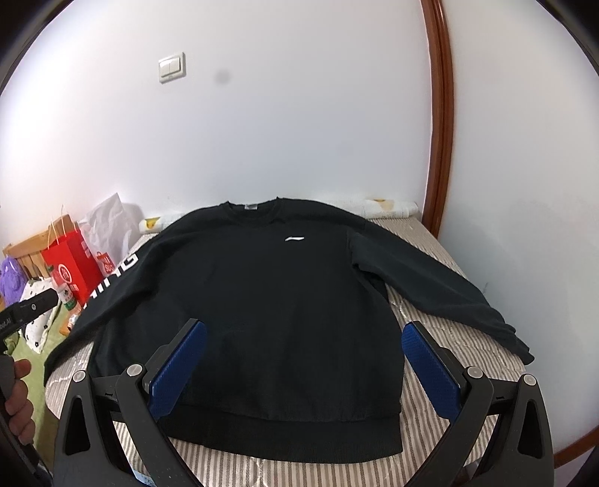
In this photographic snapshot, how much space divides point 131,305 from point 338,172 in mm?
643

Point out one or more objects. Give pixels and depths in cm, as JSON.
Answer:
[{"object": "striped table", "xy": [461, 337], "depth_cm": 27.1}, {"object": "black sweatshirt", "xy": [270, 300], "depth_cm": 39.2}]

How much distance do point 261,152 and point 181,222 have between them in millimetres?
317

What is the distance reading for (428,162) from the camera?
0.627 metres

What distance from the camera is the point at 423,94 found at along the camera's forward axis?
500 mm

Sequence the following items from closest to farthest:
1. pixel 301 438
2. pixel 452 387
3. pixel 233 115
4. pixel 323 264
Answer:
1. pixel 452 387
2. pixel 301 438
3. pixel 323 264
4. pixel 233 115

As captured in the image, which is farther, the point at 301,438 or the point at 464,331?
the point at 464,331

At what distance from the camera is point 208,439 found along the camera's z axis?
0.620ft

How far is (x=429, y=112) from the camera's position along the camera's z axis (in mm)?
532

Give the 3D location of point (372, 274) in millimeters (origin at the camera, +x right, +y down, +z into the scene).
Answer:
(129, 35, 416)

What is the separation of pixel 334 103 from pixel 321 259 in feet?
1.428

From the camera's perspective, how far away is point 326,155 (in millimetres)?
624

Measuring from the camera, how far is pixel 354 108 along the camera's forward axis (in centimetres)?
54.2

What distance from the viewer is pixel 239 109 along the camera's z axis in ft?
1.746

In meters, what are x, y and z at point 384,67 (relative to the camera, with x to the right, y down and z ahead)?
(0.230, -0.529, 0.461)

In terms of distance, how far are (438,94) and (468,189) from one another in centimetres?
29.9

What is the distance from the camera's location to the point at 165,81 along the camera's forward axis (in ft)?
1.475

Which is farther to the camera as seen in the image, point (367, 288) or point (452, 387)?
point (367, 288)
